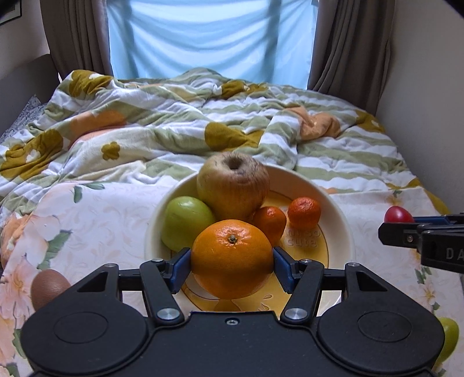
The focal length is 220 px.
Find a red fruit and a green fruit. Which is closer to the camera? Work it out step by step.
Red fruit: at (395, 214), depth ≈ 13.7 cm
Green fruit: at (187, 216), depth ≈ 17.7 cm
Depths: 13.7 < 17.7
Answer: red fruit
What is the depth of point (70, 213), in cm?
23.6
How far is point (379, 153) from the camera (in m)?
0.642
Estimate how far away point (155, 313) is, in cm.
6.1
